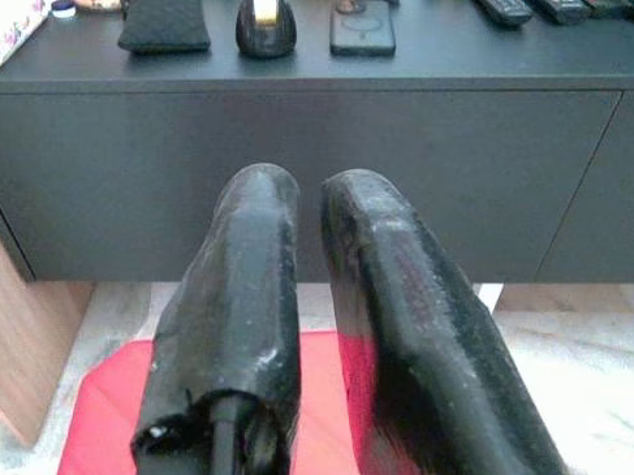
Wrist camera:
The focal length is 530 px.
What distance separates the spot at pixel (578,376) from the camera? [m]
1.006 m
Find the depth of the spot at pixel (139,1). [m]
0.637 m
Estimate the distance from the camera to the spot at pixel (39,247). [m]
0.682 m
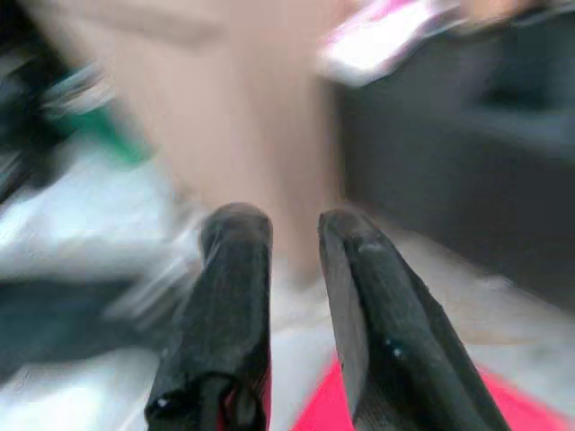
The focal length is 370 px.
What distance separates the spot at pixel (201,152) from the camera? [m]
0.743 m
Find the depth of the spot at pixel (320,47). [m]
0.545 m
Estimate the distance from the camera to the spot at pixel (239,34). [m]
0.437 m
